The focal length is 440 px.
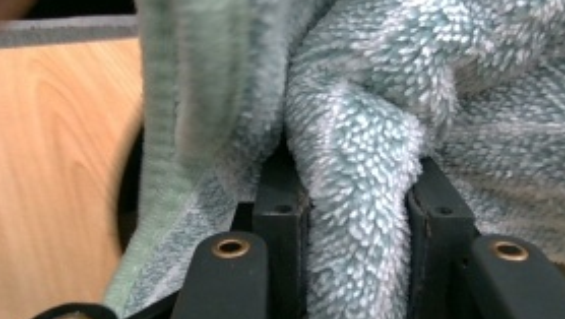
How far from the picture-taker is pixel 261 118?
91mm

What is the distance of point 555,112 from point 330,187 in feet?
0.157

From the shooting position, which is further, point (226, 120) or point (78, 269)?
point (78, 269)

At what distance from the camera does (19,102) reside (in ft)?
1.027

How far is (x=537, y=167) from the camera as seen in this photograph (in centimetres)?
8.8

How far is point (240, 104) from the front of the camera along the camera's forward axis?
90 mm

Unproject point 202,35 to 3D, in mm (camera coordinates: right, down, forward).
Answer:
(-14, -22, 81)

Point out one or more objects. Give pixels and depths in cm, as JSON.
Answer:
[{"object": "cloth", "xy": [446, 96], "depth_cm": 8.4}]

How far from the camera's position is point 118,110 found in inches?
12.94

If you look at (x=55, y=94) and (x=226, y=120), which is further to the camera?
(x=55, y=94)

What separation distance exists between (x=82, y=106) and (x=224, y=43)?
27.6 cm

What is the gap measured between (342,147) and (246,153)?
23 mm

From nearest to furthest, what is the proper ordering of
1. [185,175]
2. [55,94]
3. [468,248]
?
[468,248] → [185,175] → [55,94]

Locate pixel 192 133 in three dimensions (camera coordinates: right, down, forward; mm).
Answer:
(-19, -5, 93)

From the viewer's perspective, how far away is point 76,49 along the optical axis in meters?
0.372

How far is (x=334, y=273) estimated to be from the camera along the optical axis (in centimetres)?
7.7

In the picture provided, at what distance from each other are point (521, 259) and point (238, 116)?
58 mm

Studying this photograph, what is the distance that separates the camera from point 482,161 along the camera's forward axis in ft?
0.301
